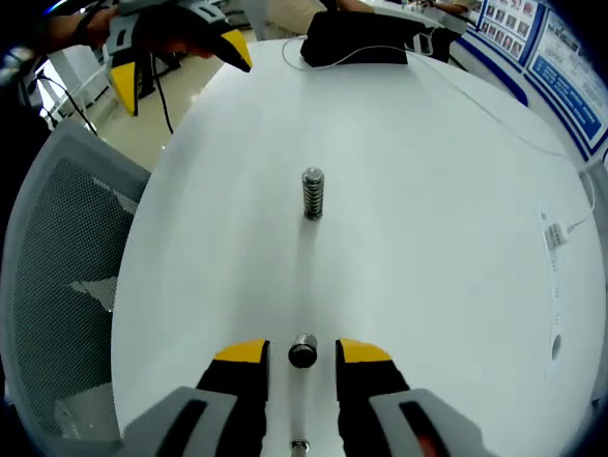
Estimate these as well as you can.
Prompt: Report the depth value at the spot at (408,293). Use cm. Return JSON.
Response: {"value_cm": 16.5}

Prompt: What's the depth of the spot at (317,216) in this frame? Use cm. Return JSON.
Response: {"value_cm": 19.2}

Prompt: Distance of the upright metal pin at (301,351) from the lens? Use cm. Return JSON.
Response: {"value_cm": 9.8}

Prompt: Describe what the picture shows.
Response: A gripper with yellow-tipped fingers is over a white table with small metal posts standing on it, with a grey mesh chair to the left and another similar gripper at the upper left.

Prompt: Say how far the upright metal pin at (301,351) is from the spot at (155,140). Use cm. Return JSON.
Response: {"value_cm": 200.8}

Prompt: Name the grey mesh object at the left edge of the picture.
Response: a chair

